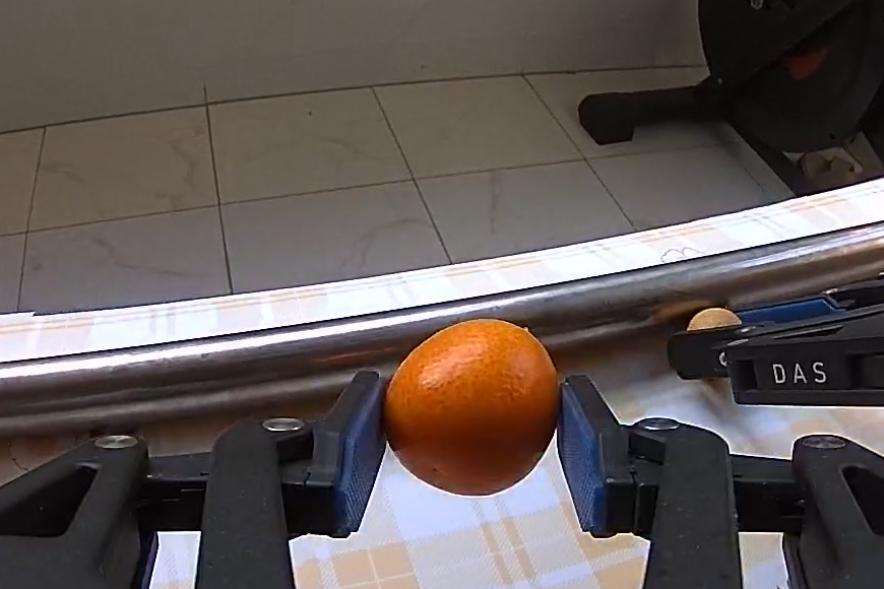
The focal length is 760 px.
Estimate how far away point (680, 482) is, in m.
0.088
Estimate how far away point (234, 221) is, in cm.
106.7
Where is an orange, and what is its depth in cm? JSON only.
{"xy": [472, 406], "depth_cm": 13.6}
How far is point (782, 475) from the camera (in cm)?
9.5
